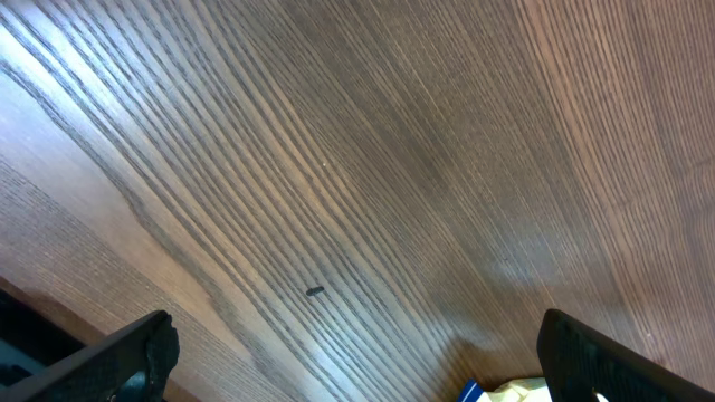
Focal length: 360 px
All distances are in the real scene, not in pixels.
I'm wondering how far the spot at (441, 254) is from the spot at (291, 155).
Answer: About 11.7 cm.
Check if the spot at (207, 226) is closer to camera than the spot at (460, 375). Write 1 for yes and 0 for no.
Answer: 1
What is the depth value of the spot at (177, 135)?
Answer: About 19.9 cm.
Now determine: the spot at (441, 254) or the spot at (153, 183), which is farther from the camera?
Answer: The spot at (441, 254).
